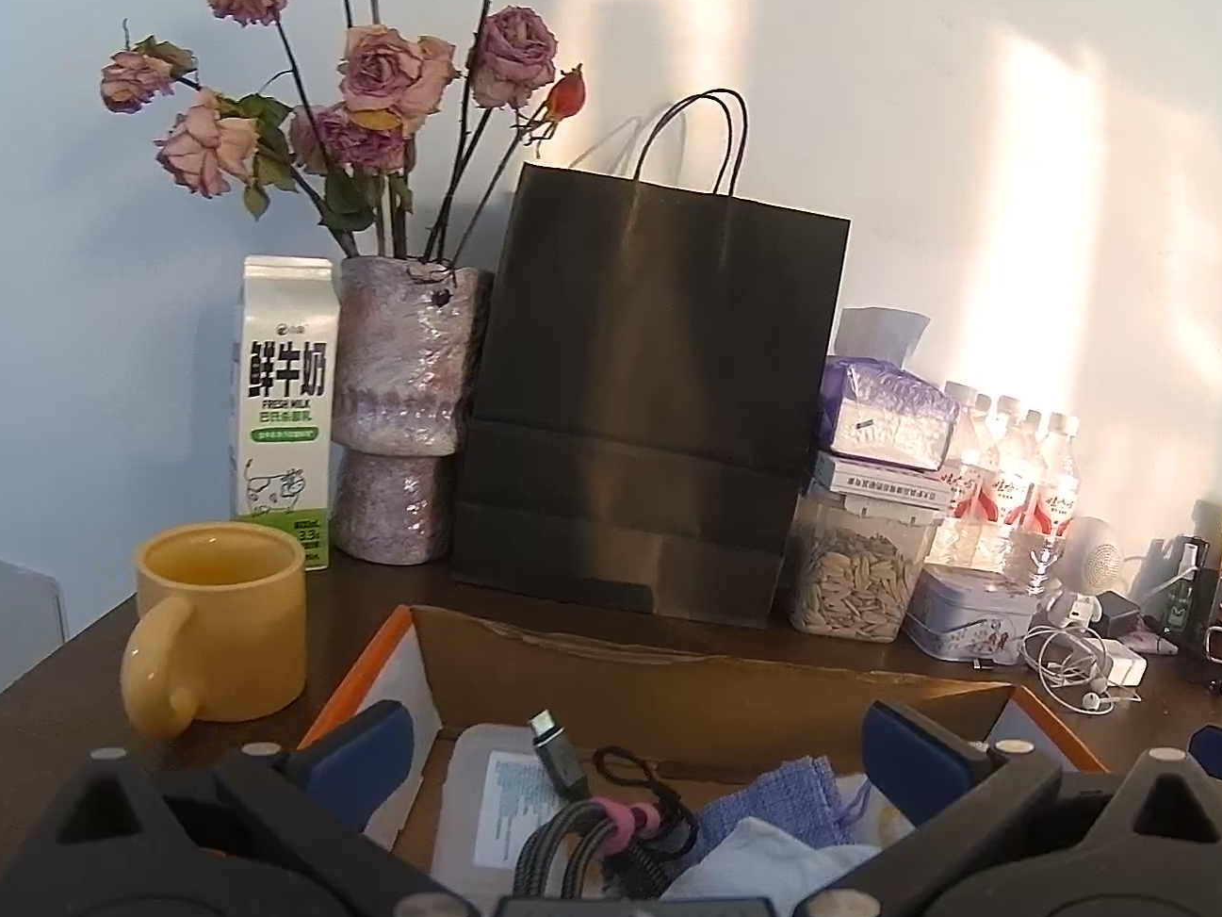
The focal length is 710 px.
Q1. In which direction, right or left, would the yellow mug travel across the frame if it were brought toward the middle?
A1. Right

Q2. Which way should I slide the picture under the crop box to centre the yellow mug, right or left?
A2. Right

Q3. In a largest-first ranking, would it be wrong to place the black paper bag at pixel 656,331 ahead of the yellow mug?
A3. No

